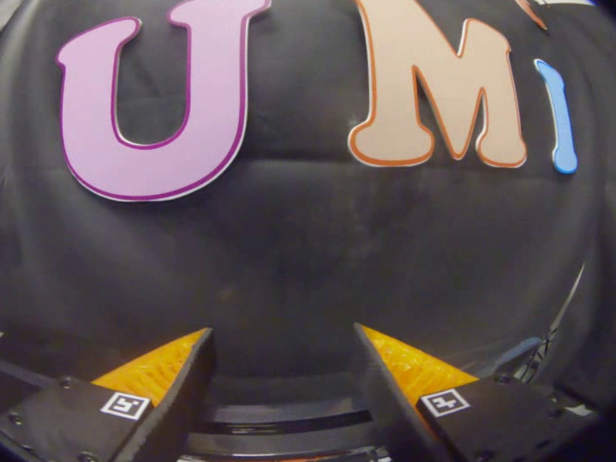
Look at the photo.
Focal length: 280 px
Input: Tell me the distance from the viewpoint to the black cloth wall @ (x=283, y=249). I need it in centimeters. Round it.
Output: The depth is 32 cm.
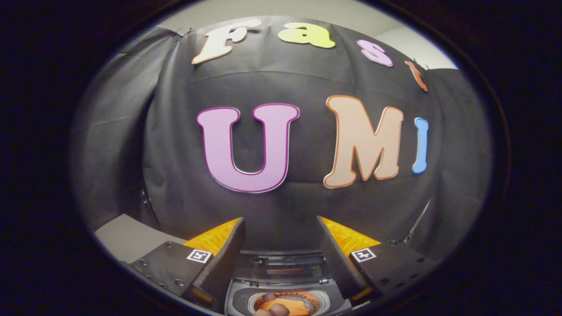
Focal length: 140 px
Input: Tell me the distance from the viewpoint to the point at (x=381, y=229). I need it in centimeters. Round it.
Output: The depth is 48 cm.
